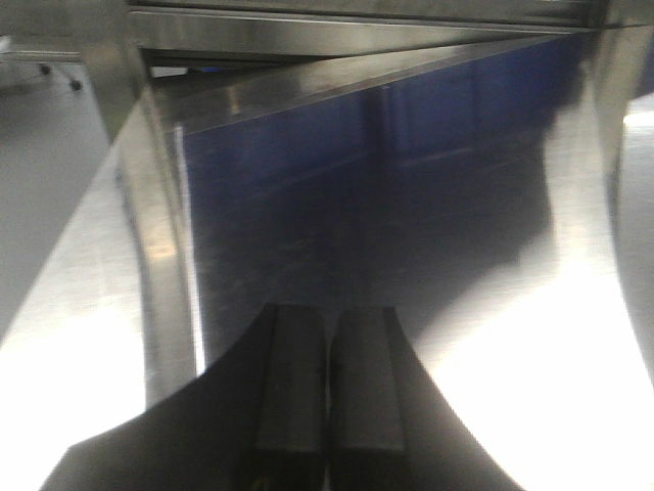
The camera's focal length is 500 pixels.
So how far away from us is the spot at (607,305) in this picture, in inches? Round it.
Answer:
10 in.
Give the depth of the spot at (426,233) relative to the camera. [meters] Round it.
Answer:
0.30 m.
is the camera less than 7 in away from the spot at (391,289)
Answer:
No.
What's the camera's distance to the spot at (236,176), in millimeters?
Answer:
350 mm.
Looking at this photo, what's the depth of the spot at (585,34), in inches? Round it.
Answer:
26 in.
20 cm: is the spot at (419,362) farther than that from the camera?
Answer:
No.
